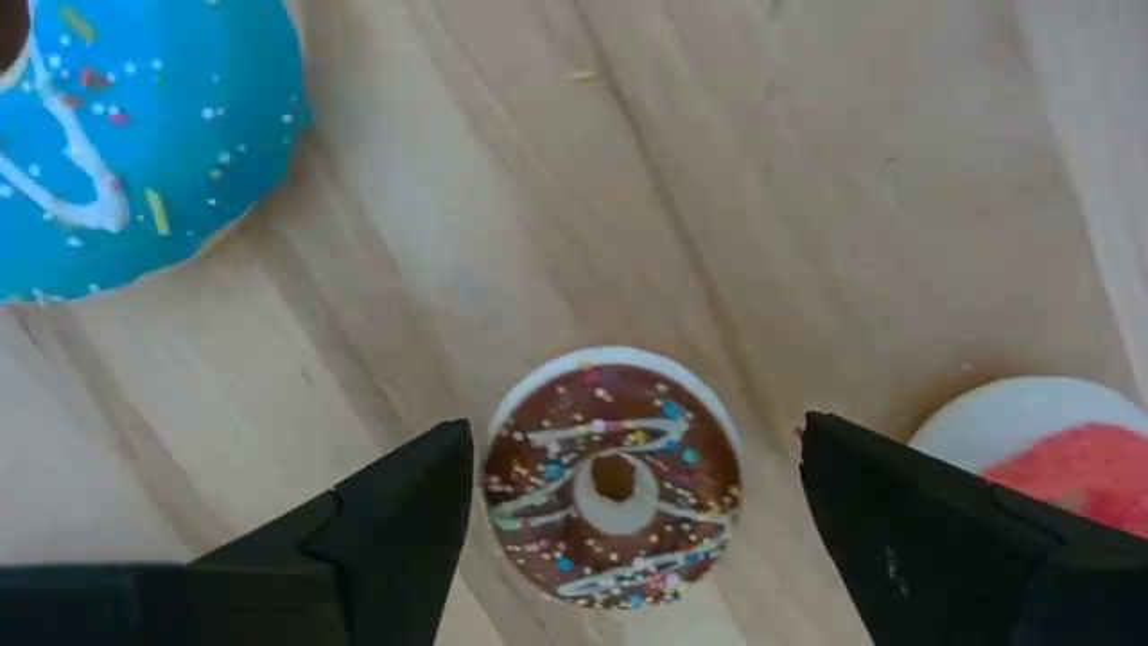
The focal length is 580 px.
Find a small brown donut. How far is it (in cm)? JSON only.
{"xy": [612, 481], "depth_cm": 10.4}
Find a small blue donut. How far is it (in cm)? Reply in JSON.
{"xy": [156, 113], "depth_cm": 7.6}
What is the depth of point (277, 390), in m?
0.113
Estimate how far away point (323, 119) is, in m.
0.103
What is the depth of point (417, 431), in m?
0.115
